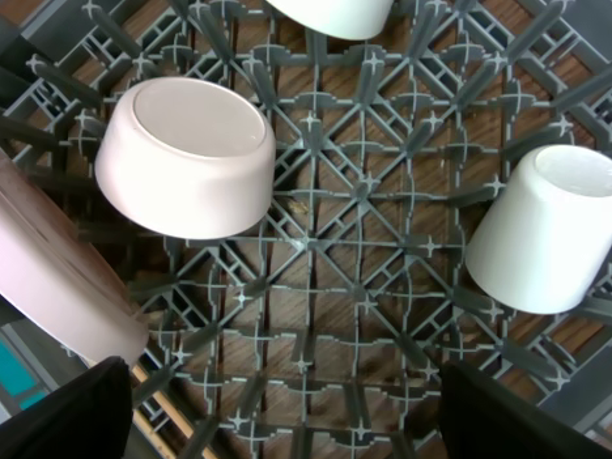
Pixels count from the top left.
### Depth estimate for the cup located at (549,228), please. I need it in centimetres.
23.6 centimetres

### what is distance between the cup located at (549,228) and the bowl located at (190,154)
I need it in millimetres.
199 millimetres

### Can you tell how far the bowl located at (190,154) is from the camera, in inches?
9.0 inches

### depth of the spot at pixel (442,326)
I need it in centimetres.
33.0 centimetres

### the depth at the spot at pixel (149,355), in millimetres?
338 millimetres

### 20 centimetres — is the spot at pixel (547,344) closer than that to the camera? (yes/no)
no

